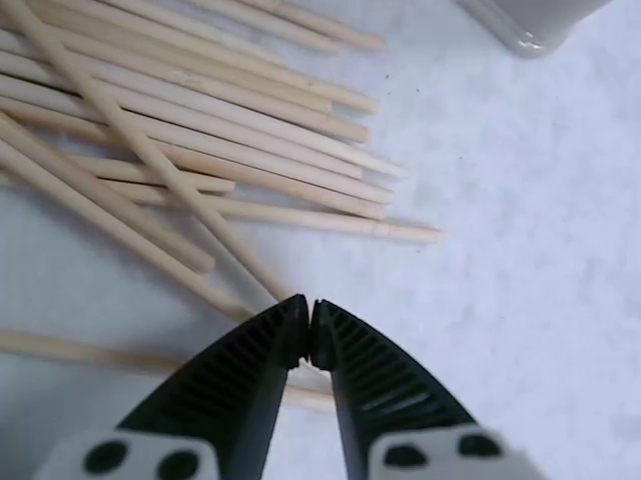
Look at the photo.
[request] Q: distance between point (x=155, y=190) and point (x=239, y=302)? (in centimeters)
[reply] 4.2
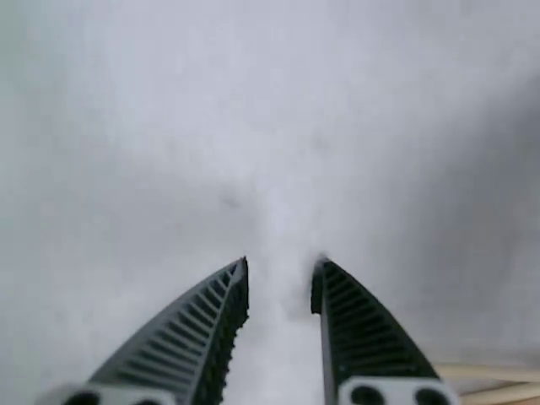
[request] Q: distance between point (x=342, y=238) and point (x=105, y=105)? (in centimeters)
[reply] 11.5
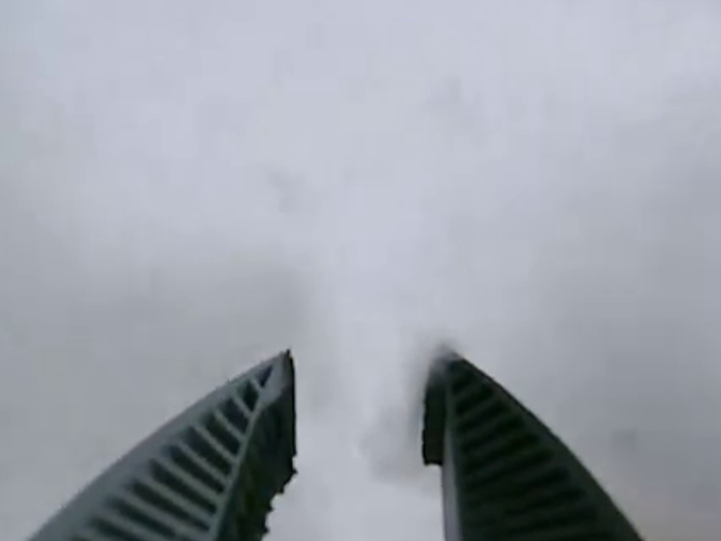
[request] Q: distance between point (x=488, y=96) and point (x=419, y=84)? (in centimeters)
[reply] 1.6
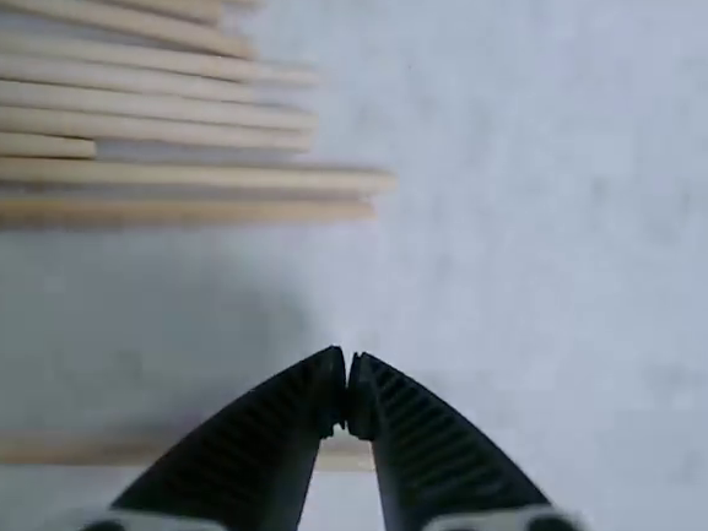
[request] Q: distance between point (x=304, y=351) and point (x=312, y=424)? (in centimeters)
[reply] 3.4
